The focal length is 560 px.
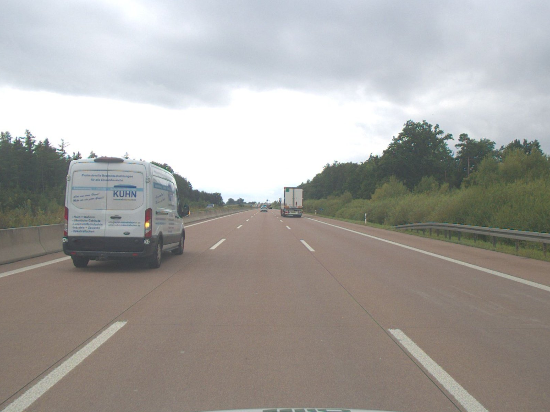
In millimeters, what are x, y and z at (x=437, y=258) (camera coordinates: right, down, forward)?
(4909, 1524, 16756)

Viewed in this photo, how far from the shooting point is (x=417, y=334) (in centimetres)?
682

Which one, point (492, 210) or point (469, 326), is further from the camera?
point (492, 210)

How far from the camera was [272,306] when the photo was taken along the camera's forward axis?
8.50 metres

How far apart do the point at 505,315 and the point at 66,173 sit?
771 cm

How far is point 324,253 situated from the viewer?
18.4 metres

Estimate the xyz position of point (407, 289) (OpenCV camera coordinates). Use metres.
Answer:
(2.48, 1.50, 10.37)

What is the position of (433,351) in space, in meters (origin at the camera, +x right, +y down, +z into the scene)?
(1.72, 1.51, 6.02)

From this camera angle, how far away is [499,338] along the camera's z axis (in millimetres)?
6809

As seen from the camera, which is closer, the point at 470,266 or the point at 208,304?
the point at 208,304

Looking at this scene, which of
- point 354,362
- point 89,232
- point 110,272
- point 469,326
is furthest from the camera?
point 110,272

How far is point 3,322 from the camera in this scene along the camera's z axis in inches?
280

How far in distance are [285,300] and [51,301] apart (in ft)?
12.2

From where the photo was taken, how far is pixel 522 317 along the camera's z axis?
26.3 feet

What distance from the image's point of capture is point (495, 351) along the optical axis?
19.9 ft

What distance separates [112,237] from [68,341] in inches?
158

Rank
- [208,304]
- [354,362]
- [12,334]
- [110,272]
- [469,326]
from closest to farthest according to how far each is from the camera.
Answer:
[354,362] < [12,334] < [469,326] < [208,304] < [110,272]

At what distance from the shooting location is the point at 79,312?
7.93 meters

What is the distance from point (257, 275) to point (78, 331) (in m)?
5.92

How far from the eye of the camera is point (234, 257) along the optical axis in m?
16.5

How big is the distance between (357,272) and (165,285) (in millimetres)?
4925

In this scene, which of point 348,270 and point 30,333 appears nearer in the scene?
point 30,333

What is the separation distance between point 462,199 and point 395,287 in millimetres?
27968
